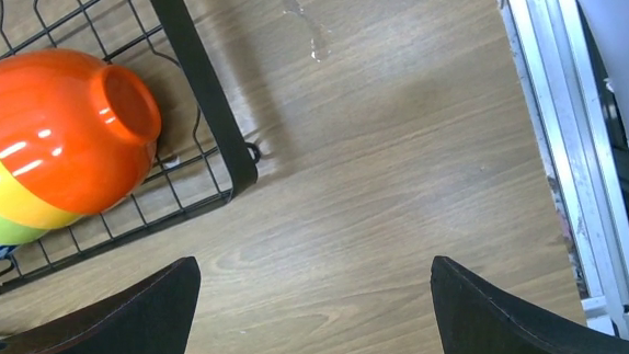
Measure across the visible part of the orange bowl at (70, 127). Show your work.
Actual size ~ 9.3 cm
Edges: (39, 198), (91, 56)
Apparent size = sqrt((91 - 39)**2 + (198 - 56)**2) = 151 px
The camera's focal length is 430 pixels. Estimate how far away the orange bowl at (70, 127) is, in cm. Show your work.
Distance from the camera = focal length * actual size / apparent size = 430 * 9.3 / 151 = 26.5 cm
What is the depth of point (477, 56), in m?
0.29
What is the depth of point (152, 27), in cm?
32.0
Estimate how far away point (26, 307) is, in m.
0.42
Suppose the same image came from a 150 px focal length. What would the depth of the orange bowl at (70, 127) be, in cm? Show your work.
Distance from the camera = focal length * actual size / apparent size = 150 * 9.3 / 151 = 9.2 cm
